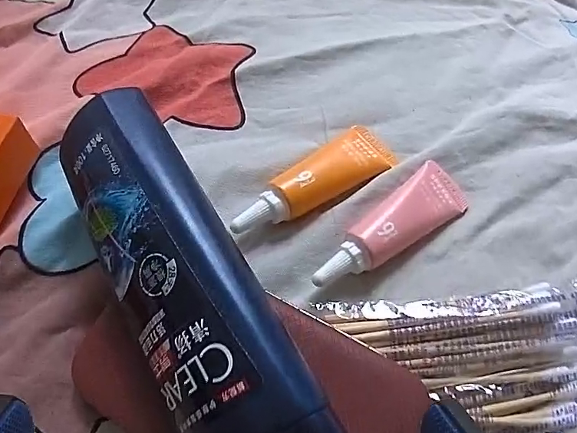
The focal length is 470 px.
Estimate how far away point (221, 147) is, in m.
0.184
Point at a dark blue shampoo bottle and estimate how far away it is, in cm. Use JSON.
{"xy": [197, 309], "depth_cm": 11.0}
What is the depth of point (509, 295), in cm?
15.6
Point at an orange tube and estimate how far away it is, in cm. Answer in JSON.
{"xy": [324, 183], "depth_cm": 16.8}
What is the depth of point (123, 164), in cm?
13.0
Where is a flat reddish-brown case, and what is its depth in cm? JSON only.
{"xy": [381, 408], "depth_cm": 12.8}
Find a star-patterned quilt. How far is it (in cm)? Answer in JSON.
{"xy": [436, 48], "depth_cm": 20.7}
